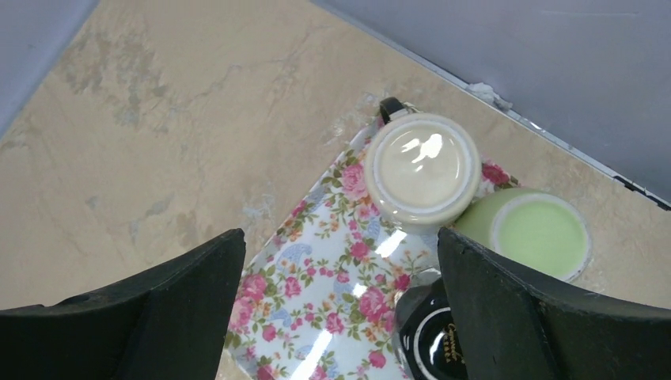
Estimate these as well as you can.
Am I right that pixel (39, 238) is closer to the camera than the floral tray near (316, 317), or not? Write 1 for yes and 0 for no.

0

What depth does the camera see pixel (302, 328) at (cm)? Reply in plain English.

Looking through the camera, pixel (302, 328) is about 32.8 cm away.

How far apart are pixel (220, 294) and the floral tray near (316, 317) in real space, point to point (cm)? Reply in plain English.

The actual distance between pixel (220, 294) and the floral tray near (316, 317) is close to 21.7 cm.

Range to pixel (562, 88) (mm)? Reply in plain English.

The camera sees pixel (562, 88) at a depth of 285 mm.

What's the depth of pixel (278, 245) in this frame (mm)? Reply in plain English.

From the lens, pixel (278, 245) is about 341 mm away.

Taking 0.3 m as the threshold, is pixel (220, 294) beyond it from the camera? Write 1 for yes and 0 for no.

0

